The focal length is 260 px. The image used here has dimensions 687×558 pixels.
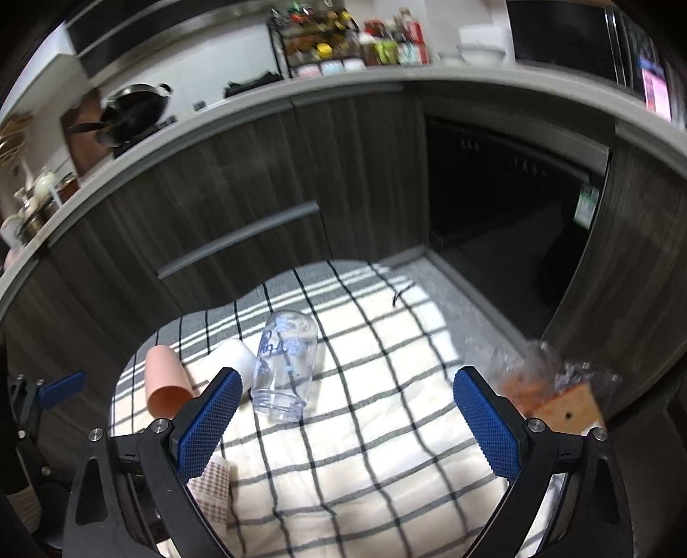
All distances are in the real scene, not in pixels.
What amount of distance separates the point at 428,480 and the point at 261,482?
0.181m

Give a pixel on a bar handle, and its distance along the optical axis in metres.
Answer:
(241, 237), 0.777 metres

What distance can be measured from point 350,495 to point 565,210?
63.5 centimetres

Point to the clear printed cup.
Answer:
(286,365)

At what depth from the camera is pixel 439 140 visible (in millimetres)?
689

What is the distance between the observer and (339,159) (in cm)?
74.3

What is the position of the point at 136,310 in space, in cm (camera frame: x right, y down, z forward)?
(-78.2, 5.8, 74.8)

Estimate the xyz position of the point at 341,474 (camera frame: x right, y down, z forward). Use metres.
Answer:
(-0.006, 0.188, 0.232)

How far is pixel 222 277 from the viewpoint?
837 millimetres

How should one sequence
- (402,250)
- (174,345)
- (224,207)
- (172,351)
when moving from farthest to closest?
(402,250), (224,207), (174,345), (172,351)

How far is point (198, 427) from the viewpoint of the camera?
6.8 cm

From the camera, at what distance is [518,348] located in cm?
74.1

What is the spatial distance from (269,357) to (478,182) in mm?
700

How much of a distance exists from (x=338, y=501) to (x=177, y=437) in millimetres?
227

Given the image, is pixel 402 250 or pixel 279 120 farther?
pixel 402 250

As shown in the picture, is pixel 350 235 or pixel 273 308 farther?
pixel 350 235

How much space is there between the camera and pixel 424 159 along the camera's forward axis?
813 mm

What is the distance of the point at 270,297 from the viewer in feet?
1.446

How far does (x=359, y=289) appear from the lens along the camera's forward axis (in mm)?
417

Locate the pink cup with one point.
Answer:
(165, 386)
